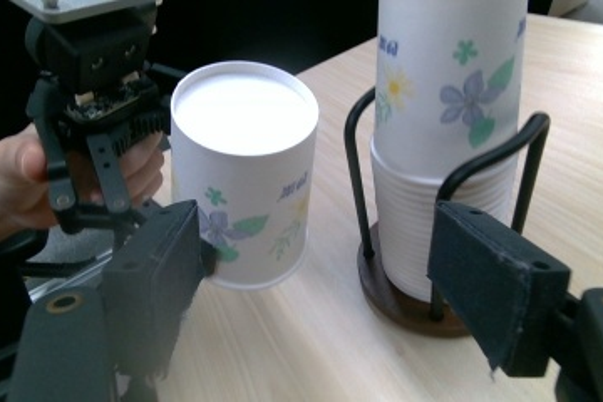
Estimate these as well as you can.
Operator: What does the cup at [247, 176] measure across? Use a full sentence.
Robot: Side to side, the width of the cup at [247, 176] is about 5.2 centimetres.
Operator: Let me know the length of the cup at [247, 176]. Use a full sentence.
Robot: Judging from the image, the cup at [247, 176] is about 9.7 centimetres long.
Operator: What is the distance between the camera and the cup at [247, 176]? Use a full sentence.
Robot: In this image, the depth of the cup at [247, 176] is roughly 12.1 centimetres.
